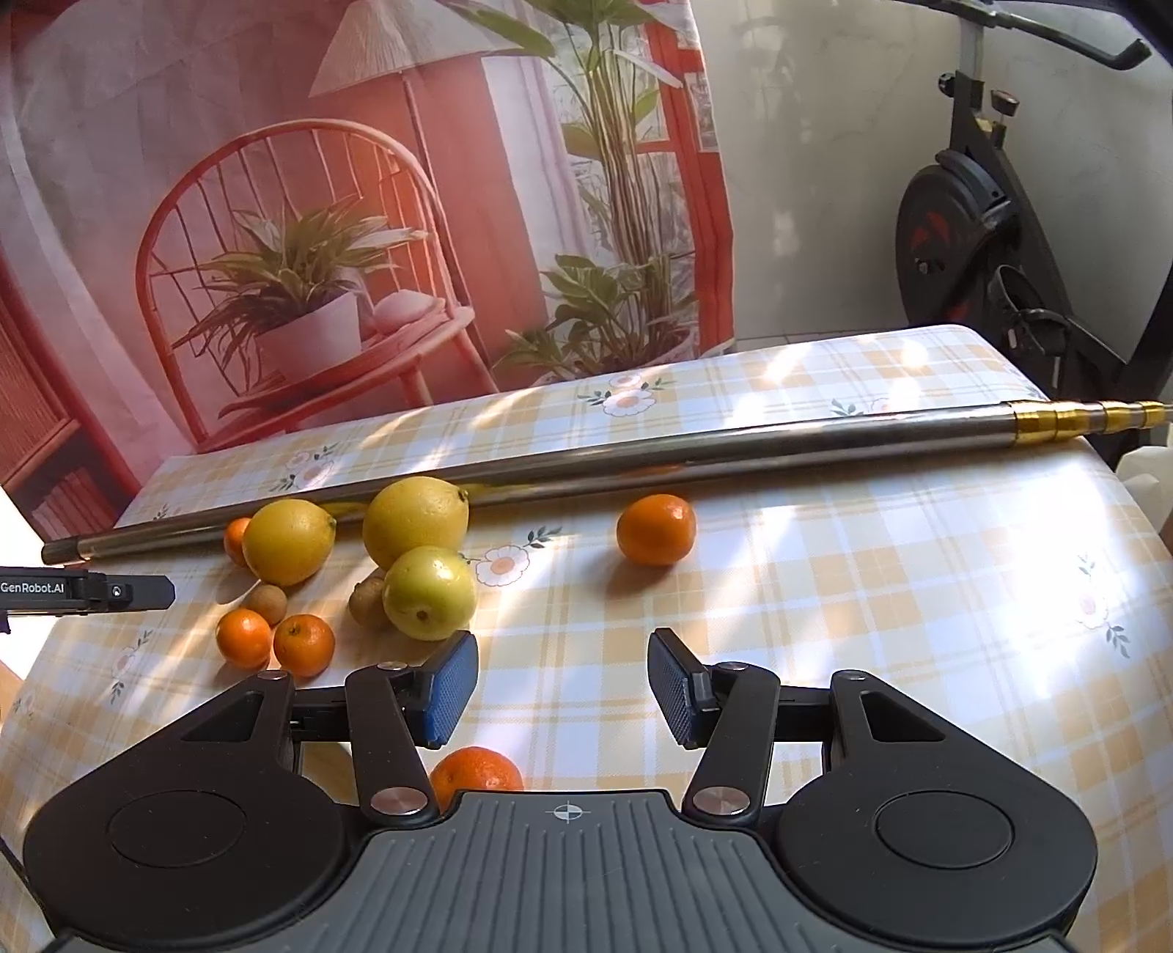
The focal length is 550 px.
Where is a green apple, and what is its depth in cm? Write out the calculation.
Position in the image: (429, 592)
Edges: (380, 593), (476, 593)
Size in the image = 476 - 380 = 96 px
Actual size ≈ 4.8 cm
Distance from the camera = focal length · actual size / size in the image = 550 · 4.8 / 96 = 27.5 cm
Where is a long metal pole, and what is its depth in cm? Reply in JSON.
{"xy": [660, 459], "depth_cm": 30.2}
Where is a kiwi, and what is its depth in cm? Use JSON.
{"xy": [367, 598], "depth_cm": 27.7}
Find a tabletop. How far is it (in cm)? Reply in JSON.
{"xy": [844, 587], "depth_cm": 23.7}
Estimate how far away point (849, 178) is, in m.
0.999
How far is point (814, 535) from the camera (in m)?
0.264
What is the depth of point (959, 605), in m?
0.209
